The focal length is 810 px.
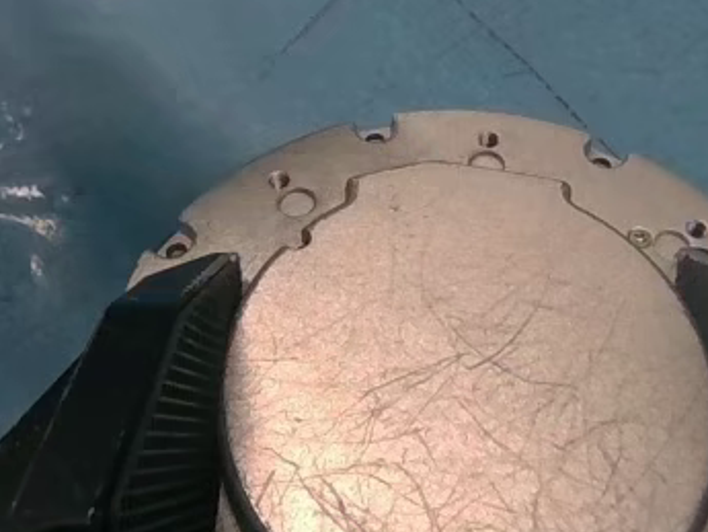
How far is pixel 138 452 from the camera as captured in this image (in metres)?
0.068

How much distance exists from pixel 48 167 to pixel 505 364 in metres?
0.115

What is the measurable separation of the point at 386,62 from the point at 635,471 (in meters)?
0.124

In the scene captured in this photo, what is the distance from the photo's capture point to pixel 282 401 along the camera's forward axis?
9.0cm

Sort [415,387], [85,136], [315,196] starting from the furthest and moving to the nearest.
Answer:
1. [85,136]
2. [315,196]
3. [415,387]

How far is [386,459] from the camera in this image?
0.281 feet

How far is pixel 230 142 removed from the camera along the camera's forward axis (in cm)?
17.1

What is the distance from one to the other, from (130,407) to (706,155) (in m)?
0.144

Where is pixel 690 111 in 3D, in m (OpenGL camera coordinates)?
(0.076, 0.035, -0.179)

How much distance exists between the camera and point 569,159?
0.115 metres

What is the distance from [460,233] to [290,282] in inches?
0.87

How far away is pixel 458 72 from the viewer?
18.5 centimetres

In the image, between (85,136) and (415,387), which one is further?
(85,136)

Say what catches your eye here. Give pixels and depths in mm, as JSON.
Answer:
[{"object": "motor housing", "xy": [466, 413], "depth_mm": 88}]

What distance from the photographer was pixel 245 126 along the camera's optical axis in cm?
17.4

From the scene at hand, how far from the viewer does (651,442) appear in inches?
3.38

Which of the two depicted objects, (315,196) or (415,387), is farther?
(315,196)

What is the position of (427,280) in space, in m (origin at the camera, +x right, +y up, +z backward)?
(0.009, -0.002, -0.098)
